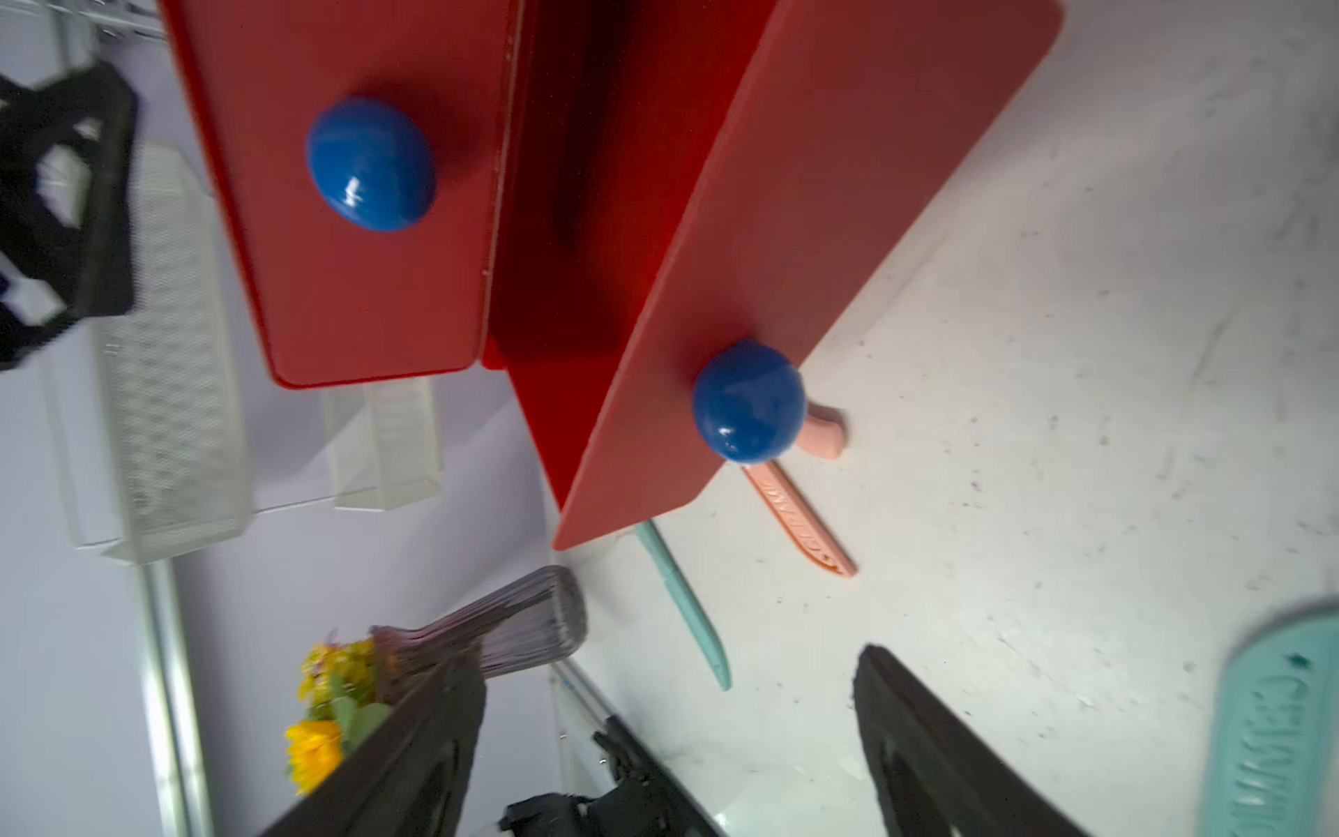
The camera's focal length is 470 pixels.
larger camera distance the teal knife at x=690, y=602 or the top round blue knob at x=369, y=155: the teal knife
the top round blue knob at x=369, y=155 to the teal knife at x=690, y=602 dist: 13 inches
